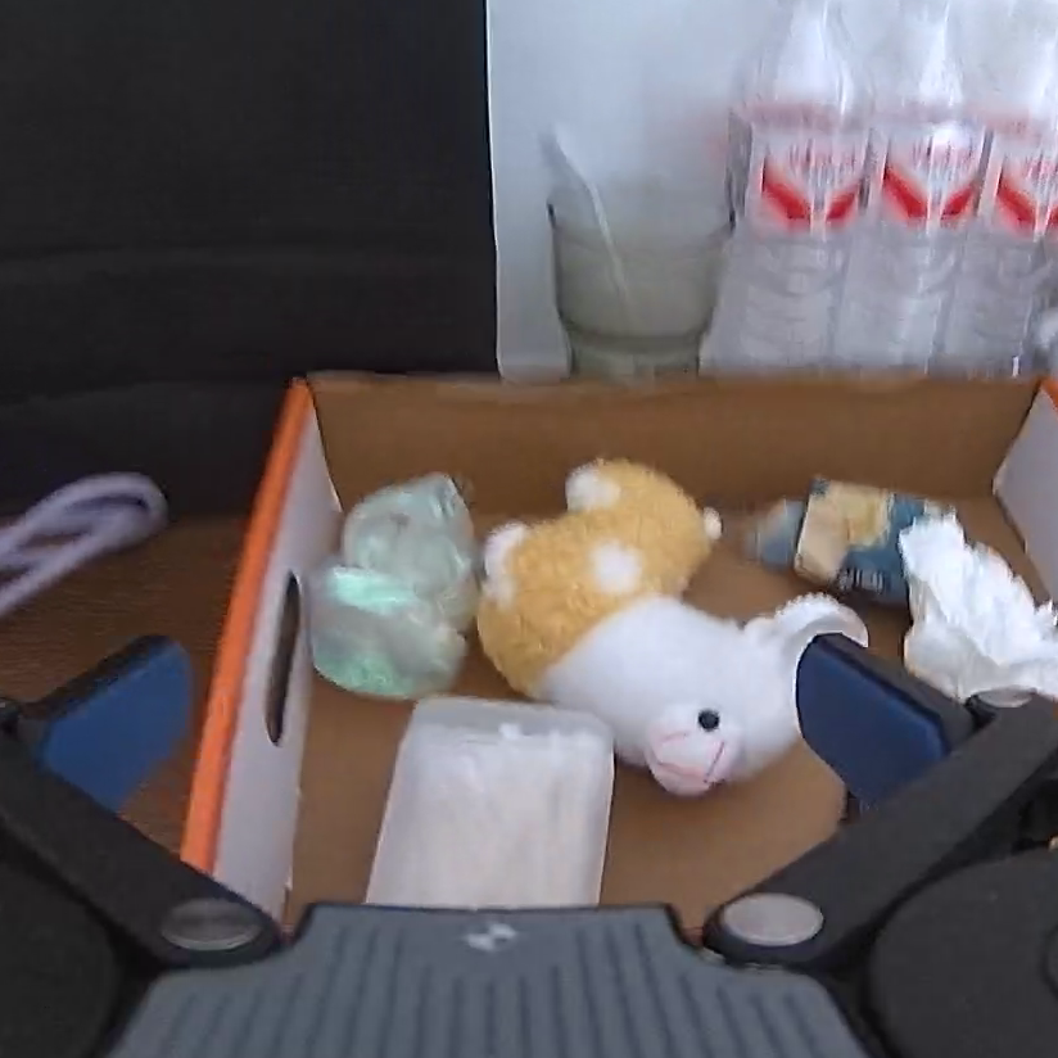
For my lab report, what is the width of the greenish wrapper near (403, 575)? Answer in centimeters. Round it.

roughly 6 cm

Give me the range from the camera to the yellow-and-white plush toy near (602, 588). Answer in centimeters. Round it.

roughly 31 cm

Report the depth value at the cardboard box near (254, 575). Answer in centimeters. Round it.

roughly 29 cm

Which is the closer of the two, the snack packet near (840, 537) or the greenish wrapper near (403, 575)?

the greenish wrapper

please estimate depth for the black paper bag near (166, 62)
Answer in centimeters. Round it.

roughly 31 cm

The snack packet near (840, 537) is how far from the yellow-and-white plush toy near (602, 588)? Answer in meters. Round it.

roughly 0.12 m

